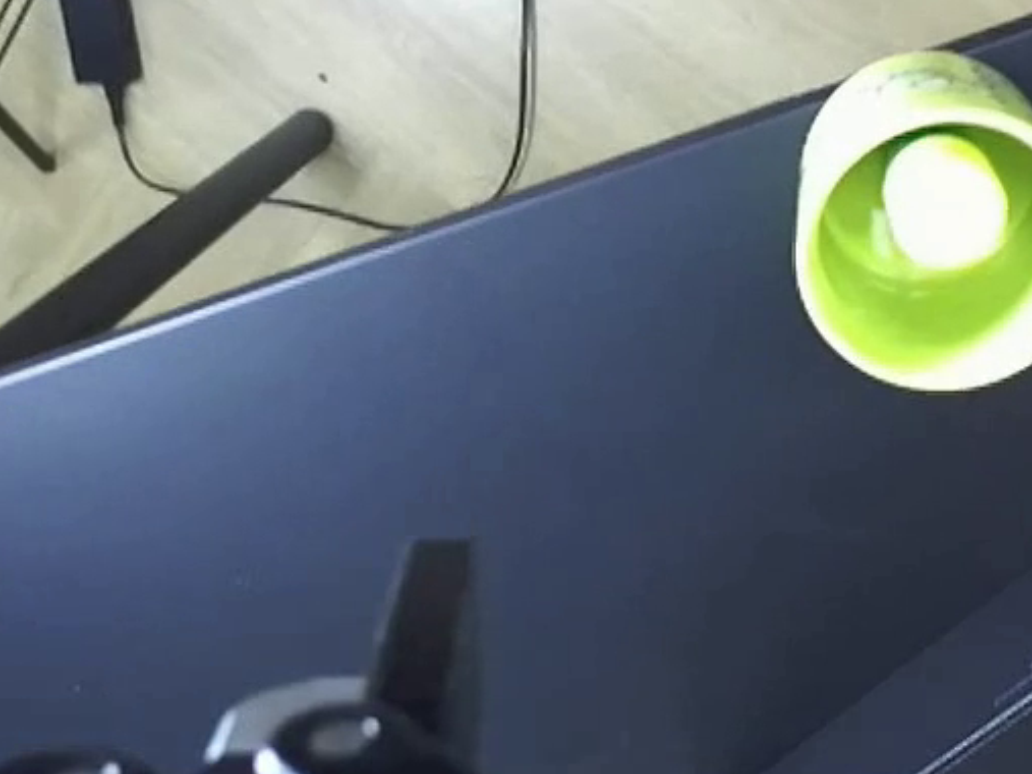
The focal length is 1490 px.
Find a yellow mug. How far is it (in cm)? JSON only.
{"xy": [967, 210], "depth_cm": 40.0}
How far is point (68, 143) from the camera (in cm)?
136.9
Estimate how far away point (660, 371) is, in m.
0.57
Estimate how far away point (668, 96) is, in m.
1.28
